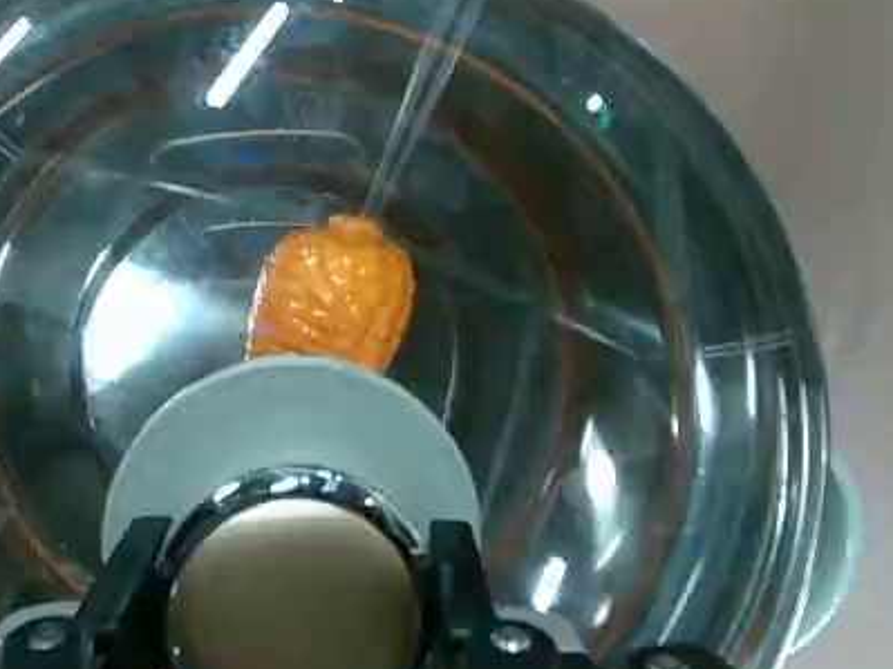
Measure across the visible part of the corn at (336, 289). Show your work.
Actual size ≈ 4.5 cm
Edges: (258, 283), (417, 297)
Apparent size = √((417 − 258)² + (297 − 283)²) = 160 px
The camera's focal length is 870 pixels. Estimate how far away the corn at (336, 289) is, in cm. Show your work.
Depth = focal length × actual size ÷ apparent size = 870 × 4.5 ÷ 160 = 24.5 cm
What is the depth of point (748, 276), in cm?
20.0
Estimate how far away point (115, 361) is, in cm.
26.4
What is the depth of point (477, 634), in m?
0.109
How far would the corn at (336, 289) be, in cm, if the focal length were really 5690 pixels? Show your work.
Depth = focal length × actual size ÷ apparent size = 5690 × 4.5 ÷ 160 = 160.0 cm
